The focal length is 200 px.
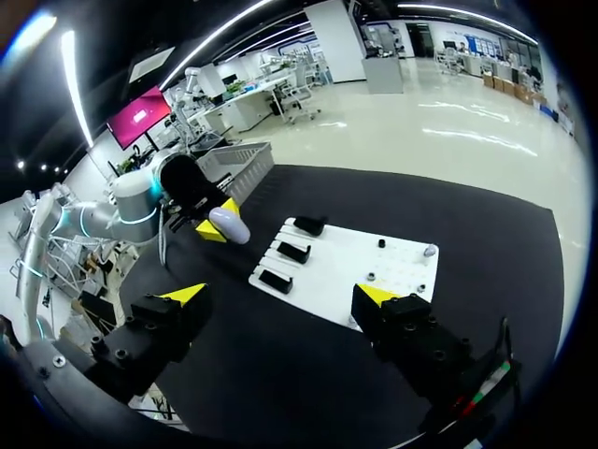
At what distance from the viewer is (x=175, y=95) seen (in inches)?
81.94

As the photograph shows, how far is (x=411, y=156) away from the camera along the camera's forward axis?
149.9cm

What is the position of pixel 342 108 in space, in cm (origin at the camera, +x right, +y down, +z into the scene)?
(90.4, -182.4, 282.2)

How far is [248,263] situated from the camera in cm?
37.8

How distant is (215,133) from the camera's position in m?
2.643

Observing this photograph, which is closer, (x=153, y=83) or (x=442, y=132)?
(x=442, y=132)

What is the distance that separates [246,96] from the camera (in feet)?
11.003

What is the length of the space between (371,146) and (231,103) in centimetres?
286.2

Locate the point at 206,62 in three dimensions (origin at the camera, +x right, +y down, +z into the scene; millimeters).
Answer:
(-2636, -5101, 4546)

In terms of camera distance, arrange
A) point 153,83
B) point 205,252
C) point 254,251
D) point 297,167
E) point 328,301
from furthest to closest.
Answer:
1. point 153,83
2. point 297,167
3. point 205,252
4. point 254,251
5. point 328,301

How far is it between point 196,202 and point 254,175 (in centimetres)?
28.1

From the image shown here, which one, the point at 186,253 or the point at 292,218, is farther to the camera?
the point at 186,253

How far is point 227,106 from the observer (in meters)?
3.388

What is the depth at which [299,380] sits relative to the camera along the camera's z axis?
0.203 meters

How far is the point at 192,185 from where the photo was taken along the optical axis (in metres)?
0.287

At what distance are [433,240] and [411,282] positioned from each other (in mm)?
88

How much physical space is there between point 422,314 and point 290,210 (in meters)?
0.387

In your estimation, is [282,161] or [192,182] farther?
[282,161]

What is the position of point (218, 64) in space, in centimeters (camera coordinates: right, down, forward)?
(-223.1, -495.4, 462.1)

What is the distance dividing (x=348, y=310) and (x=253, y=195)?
38.4 centimetres

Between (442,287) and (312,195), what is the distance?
12.85 inches

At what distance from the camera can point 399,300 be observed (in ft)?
0.237

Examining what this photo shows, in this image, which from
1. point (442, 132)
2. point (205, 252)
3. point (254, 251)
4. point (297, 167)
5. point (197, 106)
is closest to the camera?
point (254, 251)
